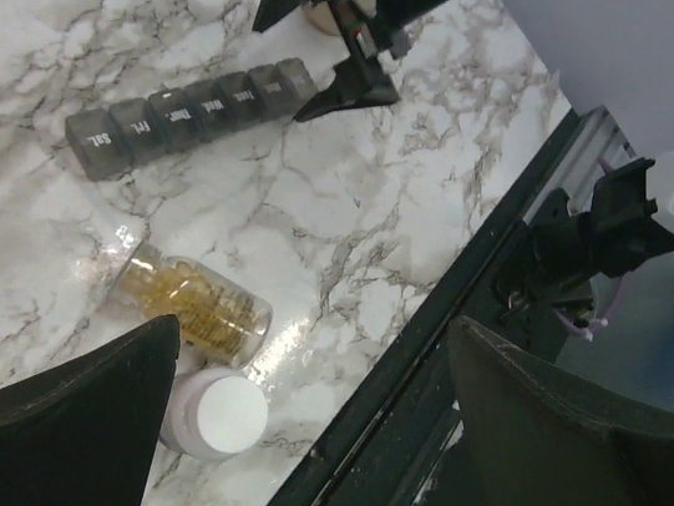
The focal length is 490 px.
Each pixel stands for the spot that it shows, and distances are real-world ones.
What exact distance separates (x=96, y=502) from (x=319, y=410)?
28.0cm

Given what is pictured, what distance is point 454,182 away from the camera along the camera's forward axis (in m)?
0.515

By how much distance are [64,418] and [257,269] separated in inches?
11.18

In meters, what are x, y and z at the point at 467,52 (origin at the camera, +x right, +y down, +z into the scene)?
(0.156, -0.239, 0.587)

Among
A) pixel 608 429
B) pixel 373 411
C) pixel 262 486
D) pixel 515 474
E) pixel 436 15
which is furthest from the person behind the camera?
pixel 436 15

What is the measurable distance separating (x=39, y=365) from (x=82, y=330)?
1.19 inches

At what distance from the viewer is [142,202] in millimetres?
338

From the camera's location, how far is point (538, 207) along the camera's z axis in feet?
1.906

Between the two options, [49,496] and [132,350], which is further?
[132,350]

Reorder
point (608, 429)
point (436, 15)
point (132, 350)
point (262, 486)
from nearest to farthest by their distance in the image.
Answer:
point (608, 429) < point (132, 350) < point (262, 486) < point (436, 15)

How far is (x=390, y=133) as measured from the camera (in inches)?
19.06

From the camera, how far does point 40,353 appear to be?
28.3cm

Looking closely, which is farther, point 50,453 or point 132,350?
point 132,350

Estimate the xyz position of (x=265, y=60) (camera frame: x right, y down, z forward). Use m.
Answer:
(-0.062, -0.167, 0.427)

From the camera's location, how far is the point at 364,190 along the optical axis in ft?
1.468

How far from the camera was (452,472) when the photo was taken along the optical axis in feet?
1.353

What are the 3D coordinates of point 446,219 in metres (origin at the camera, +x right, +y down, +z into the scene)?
(0.110, -0.033, 0.493)

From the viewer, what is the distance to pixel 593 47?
0.672 metres

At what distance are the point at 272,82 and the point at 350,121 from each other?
0.093m

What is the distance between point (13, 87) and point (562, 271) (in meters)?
0.513

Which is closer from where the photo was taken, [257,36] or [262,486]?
[262,486]

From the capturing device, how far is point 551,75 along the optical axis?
718mm

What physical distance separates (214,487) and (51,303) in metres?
0.156
